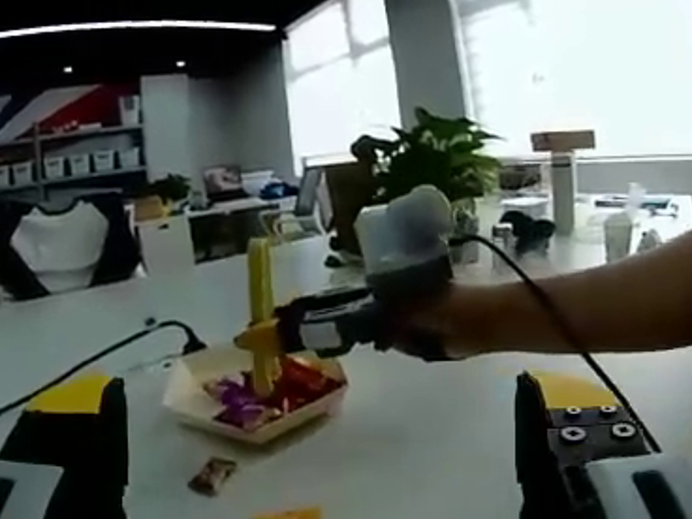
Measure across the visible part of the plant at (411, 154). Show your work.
Actual size ≈ 33.6 cm
Opposite edges: (354, 154), (486, 154)
Size in pixels = 486 − 354 = 132 px
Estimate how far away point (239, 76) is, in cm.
516.5
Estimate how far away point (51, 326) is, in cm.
64.0
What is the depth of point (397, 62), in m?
2.955
